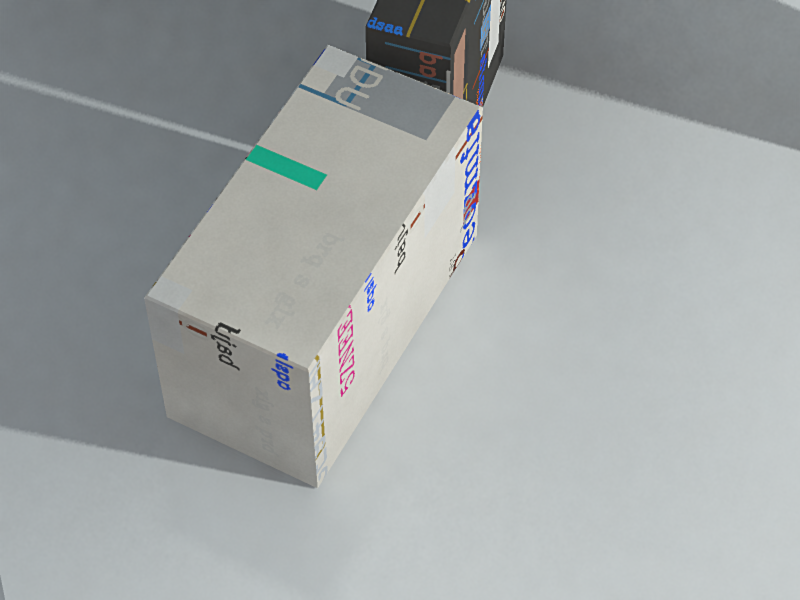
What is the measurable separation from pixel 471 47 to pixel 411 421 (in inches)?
5.36

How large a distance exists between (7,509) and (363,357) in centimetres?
13.2

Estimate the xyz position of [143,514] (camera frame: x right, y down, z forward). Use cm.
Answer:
(-8.7, 7.3, 69.3)

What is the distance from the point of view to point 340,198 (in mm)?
673

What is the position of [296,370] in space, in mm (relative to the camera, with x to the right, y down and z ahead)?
(-32, 22, 639)

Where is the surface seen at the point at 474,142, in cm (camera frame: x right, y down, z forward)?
(2.6, -5.4, 70.3)

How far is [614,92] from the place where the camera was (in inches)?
31.34

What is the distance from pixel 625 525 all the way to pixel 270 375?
0.135 metres

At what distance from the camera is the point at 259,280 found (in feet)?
2.147

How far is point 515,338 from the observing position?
732 millimetres

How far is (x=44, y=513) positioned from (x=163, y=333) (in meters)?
0.081

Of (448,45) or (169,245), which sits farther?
(169,245)

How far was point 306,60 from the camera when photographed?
0.806 metres

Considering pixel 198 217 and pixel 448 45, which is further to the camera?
pixel 198 217

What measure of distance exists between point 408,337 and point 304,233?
0.079 meters

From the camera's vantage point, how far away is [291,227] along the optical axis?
66.6cm

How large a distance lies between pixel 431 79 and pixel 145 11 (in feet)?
0.530

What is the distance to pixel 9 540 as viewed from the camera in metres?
0.688

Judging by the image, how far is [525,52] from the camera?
31.80 inches

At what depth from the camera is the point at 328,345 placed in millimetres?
643
